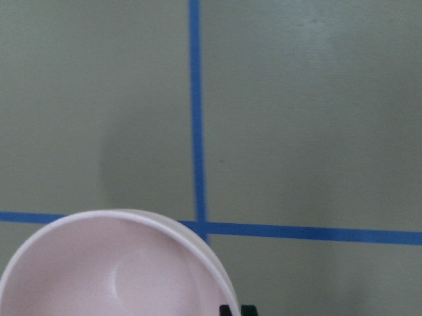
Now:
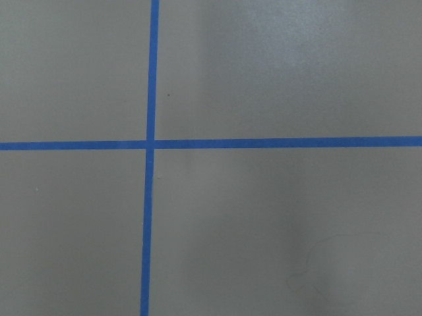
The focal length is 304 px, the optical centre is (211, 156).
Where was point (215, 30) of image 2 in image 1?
[281, 73]
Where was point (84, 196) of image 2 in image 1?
hidden
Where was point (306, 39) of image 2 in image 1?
[416, 92]
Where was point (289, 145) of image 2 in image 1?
[388, 240]
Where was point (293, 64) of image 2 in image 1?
[396, 127]
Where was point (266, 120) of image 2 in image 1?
[355, 204]
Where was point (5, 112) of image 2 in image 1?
[1, 170]
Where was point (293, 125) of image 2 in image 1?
[393, 212]
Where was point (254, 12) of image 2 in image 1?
[339, 49]
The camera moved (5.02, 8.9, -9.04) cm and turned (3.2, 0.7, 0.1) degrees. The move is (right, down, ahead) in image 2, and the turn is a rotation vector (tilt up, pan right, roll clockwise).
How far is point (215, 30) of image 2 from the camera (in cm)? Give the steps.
In image 1: (281, 73)
Lens distortion: small
Without the rotation = (281, 73) rotated by (-3.2, -0.7, -0.1) degrees = (276, 91)
Disparity in x = 276 - 215 = 61 px
Pixels from centre = 276 - 211 = 65 px
Depth = (focal length * move right - pixels from centre * move ahead) / disparity = (304 * 5.02 - 65 * (-9.04)) / 61 = (1526.08 - (-587.6)) / 61 = 2113.68 / 61 = 34.7 cm
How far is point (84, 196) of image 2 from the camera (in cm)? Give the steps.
In image 1: hidden, so can't triangulate
Depth by eye: about 36.7 cm
